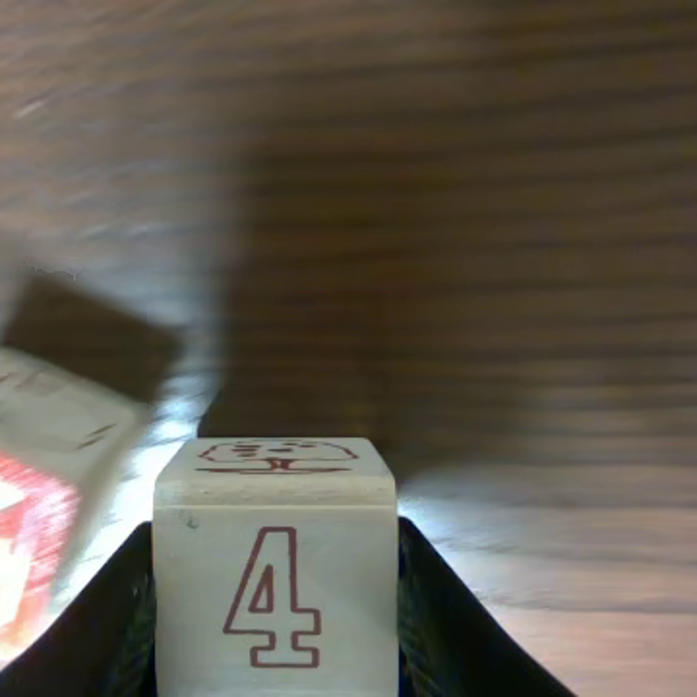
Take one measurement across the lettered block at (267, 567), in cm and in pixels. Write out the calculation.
Actual span ≈ 3.1 cm
Edge pixels: (153, 567), (395, 567)
Apparent span = 395 - 153 = 242 px
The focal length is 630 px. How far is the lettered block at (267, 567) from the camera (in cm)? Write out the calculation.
Depth = focal length × actual span / apparent span = 630 × 3.1 / 242 = 8.1 cm
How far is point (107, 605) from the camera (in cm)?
6.9
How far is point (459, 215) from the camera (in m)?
0.10
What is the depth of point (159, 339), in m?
0.11
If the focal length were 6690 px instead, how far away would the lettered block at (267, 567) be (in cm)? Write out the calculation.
Depth = focal length × actual span / apparent span = 6690 × 3.1 / 242 = 85.7 cm
